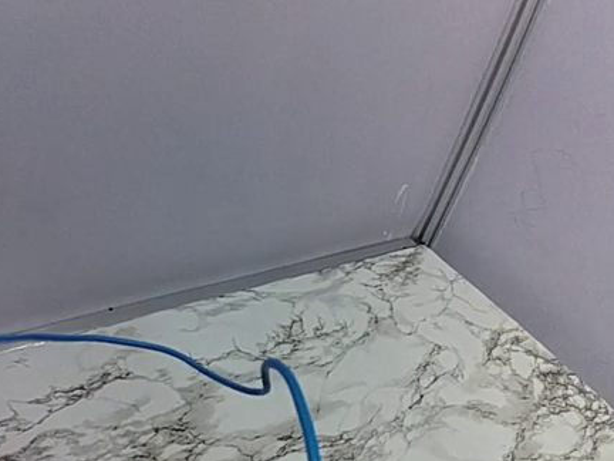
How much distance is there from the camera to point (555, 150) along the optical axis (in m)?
0.645

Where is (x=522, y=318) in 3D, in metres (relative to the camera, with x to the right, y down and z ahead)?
(0.349, 0.136, 0.715)

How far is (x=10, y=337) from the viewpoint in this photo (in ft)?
1.319

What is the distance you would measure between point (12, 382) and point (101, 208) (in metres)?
0.181

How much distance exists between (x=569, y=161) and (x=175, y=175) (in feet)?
1.774

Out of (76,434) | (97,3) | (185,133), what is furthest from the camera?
(185,133)

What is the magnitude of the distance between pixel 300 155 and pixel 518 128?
0.365 m

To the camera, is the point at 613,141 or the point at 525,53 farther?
the point at 525,53

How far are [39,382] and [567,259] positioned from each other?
69.8 cm

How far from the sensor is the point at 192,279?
1.812ft

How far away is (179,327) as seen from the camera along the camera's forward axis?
1.581 feet

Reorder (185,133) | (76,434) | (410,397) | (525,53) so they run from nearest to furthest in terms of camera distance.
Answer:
1. (76,434)
2. (185,133)
3. (410,397)
4. (525,53)

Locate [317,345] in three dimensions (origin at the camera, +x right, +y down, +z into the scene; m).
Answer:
(0.012, 0.125, 0.516)

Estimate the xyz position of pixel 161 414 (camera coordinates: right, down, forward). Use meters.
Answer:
(-0.129, 0.159, 0.386)

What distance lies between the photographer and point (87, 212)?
417 millimetres

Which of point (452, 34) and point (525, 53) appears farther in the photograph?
point (525, 53)

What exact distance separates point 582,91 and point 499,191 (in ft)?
0.687

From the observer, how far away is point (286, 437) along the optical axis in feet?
1.317

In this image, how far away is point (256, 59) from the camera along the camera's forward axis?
0.443m

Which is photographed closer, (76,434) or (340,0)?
(76,434)

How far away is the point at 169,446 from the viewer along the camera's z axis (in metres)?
0.362

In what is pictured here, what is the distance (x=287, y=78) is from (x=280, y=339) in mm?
274

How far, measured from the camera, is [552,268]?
0.669 meters
